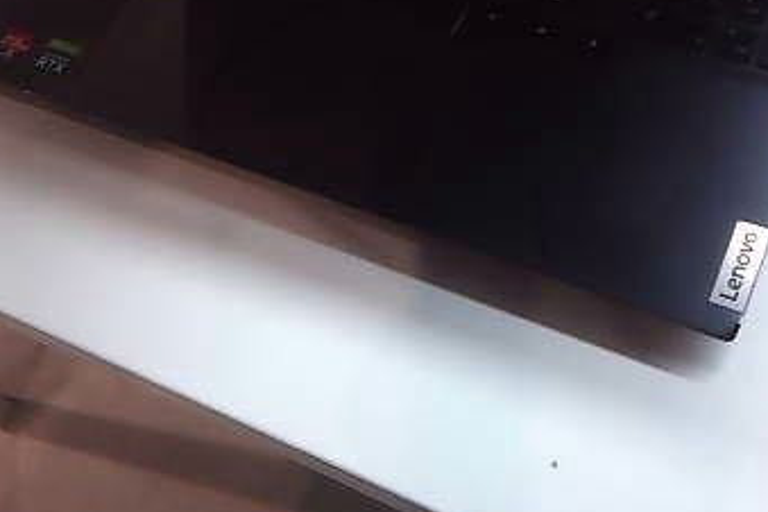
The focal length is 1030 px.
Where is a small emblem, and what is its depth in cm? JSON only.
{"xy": [746, 252], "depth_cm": 34.1}
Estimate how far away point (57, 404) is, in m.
1.218
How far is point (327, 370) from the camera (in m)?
0.368
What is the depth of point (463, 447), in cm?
34.6
